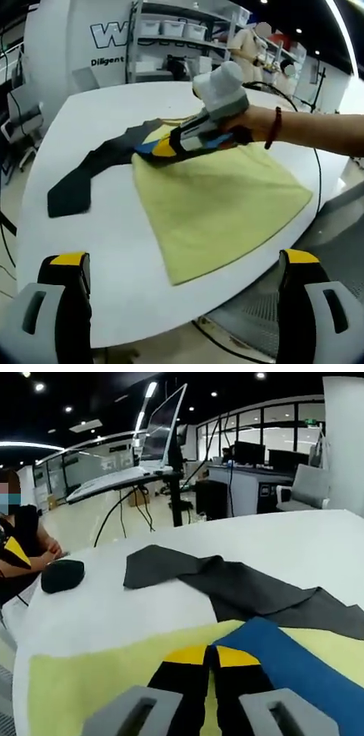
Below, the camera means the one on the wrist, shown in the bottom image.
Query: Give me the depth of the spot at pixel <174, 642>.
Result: Relative to the camera, the spot at pixel <174, 642> sits at a depth of 6 in.
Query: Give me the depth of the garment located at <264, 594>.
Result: Relative to the camera, the garment located at <264, 594> sits at a depth of 7 in.
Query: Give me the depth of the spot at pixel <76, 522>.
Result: Relative to the camera, the spot at pixel <76, 522> sits at a depth of 129 in.
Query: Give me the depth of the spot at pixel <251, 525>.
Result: Relative to the camera, the spot at pixel <251, 525> sits at a depth of 15 in.
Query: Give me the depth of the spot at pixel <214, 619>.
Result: Relative to the camera, the spot at pixel <214, 619> sits at a depth of 7 in.
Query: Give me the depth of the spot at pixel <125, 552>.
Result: Relative to the camera, the spot at pixel <125, 552> sits at a depth of 13 in.
